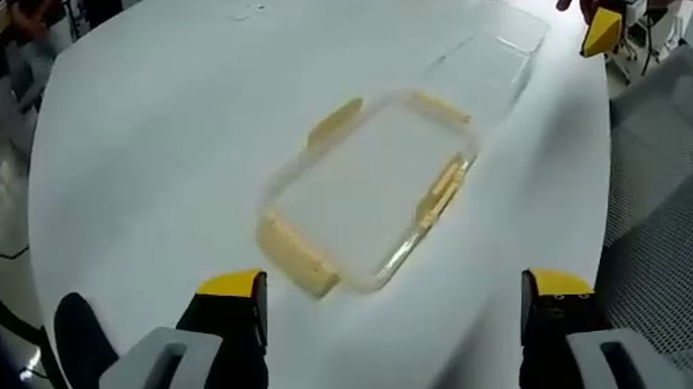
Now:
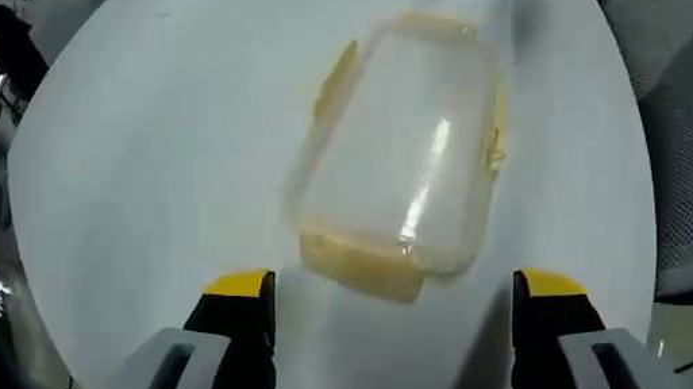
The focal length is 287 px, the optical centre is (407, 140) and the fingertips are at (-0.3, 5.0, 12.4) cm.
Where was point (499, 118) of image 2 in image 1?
[438, 188]
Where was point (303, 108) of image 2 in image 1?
[303, 133]
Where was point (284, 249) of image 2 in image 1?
[246, 222]
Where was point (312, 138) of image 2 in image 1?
[300, 159]
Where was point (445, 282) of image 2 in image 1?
[352, 295]
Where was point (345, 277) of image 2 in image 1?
[279, 258]
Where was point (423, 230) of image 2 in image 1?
[351, 250]
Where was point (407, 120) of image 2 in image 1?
[376, 173]
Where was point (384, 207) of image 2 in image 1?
[332, 225]
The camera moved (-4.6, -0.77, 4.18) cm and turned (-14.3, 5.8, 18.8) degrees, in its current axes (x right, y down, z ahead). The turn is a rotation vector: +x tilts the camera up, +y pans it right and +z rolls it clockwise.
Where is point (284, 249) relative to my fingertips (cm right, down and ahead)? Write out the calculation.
Same point in image 1: (246, 222)
Lens distortion: too large to triangulate
Depth by eye ≈ 13.8 cm
Right of the camera ≈ -6.7 cm
Down from the camera ≈ 5.9 cm
From the fingertips = (right, down, depth) - fingertips = (-6.7, 5.9, 13.8) - (-0.3, 5.0, 12.4) = (-6.4, 0.9, 1.4) cm
Between the fingers? no
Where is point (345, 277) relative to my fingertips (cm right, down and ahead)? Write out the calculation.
Same point in image 1: (279, 258)
Lens distortion: too large to triangulate
Depth by eye ≈ 13.2 cm
Right of the camera ≈ -3.2 cm
Down from the camera ≈ 7.0 cm
From the fingertips = (right, down, depth) - fingertips = (-3.2, 7.0, 13.2) - (-0.3, 5.0, 12.4) = (-2.9, 2.0, 0.8) cm
Between the fingers? no
